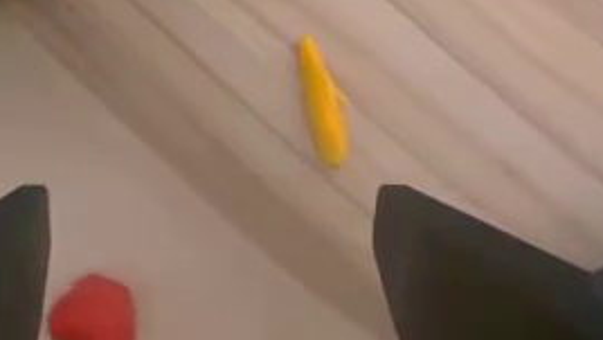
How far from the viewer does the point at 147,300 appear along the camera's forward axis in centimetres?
35.4

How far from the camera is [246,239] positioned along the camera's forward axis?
36.8 centimetres

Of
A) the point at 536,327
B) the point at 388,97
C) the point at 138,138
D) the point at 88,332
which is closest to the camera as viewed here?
the point at 536,327

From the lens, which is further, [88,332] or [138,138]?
[138,138]

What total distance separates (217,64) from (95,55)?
64 millimetres

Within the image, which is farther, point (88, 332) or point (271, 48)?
point (271, 48)

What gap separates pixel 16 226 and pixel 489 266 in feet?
0.175

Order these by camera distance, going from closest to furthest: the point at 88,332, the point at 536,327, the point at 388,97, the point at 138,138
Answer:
1. the point at 536,327
2. the point at 88,332
3. the point at 138,138
4. the point at 388,97

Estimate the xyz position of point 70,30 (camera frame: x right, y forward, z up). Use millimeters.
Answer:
(-120, 364, 73)

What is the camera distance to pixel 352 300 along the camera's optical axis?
376 mm

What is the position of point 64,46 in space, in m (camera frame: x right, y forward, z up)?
(-0.123, 0.362, 0.064)

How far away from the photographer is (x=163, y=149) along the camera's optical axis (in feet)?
1.200

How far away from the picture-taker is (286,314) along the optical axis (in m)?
0.368

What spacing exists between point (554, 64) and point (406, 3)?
0.084 metres

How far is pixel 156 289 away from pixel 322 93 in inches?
5.05

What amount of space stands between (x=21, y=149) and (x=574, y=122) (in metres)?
0.287

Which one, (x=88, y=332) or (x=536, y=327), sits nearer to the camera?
(x=536, y=327)

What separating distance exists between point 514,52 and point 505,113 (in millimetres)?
34

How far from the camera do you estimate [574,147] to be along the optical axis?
0.412 meters

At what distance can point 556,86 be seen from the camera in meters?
0.415

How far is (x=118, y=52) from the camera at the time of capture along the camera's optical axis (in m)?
0.368

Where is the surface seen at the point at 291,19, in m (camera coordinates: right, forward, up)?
(-0.006, 0.390, 0.081)

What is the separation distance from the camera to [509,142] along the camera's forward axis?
40.5cm
